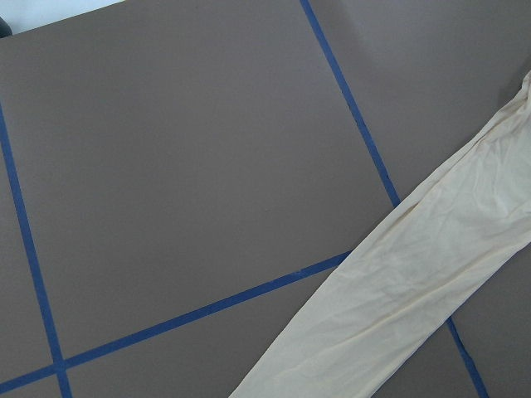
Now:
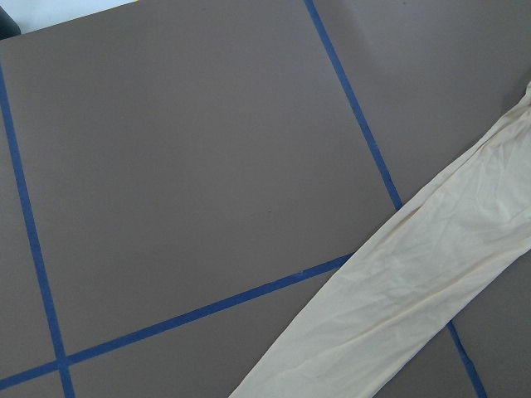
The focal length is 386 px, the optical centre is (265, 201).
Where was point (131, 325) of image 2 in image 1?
[128, 327]
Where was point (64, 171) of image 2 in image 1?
[58, 172]
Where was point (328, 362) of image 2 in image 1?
[328, 361]
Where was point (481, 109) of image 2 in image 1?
[478, 104]
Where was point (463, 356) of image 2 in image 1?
[463, 352]
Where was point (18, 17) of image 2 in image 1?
[10, 18]
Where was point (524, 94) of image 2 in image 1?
[520, 88]
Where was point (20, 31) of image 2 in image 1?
[11, 31]
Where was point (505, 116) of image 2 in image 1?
[502, 110]
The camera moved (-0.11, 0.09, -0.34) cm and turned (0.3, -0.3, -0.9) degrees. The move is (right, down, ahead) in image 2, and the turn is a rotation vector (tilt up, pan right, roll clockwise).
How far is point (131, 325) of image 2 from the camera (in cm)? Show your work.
Same point in image 1: (128, 327)
Lens distortion: small
Corrected for the turn = (128, 327) rotated by (-0.3, 0.3, 0.9) degrees = (128, 327)
Shift in x = 128 - 131 = -3 px, too small to triangulate
Depth ≈ 40.9 cm
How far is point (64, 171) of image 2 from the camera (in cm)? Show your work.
Same point in image 1: (58, 172)
Lens distortion: small
Corrected for the turn = (58, 172) rotated by (-0.3, 0.3, 0.9) degrees = (61, 171)
Shift in x = 61 - 64 = -3 px, too small to triangulate
Depth ≈ 44.5 cm
